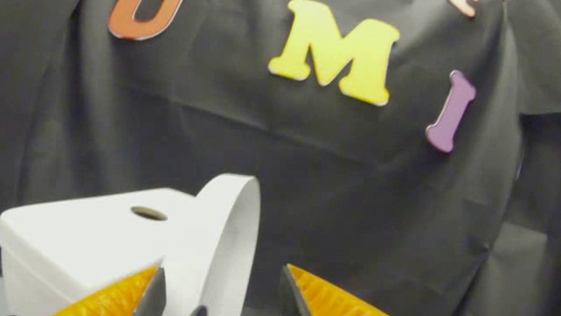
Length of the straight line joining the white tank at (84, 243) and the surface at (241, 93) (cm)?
about 78.4 cm

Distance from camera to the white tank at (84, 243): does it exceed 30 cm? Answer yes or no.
no

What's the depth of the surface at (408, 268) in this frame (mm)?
about 896 mm

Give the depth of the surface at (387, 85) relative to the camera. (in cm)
about 86.3 cm

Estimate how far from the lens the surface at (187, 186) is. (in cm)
about 91.6 cm

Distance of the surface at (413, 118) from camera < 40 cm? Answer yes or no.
no

